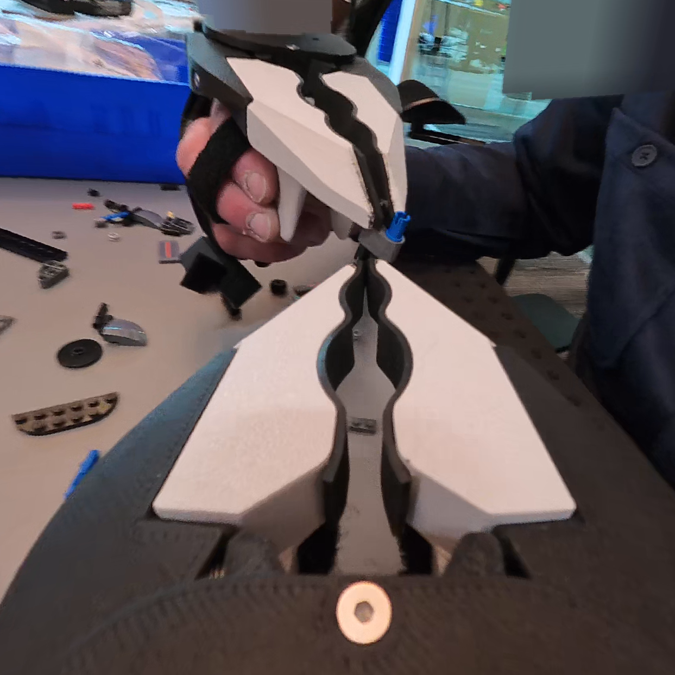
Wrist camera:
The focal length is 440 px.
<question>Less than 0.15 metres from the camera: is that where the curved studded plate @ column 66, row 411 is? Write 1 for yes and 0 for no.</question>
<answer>0</answer>
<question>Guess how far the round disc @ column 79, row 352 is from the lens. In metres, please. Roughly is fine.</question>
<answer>0.28 metres</answer>
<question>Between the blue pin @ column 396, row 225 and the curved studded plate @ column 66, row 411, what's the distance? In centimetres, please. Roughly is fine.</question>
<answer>21 centimetres</answer>
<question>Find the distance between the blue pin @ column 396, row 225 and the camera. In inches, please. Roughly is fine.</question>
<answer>5 inches</answer>
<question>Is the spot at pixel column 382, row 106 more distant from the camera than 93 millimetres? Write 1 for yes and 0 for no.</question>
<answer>1</answer>
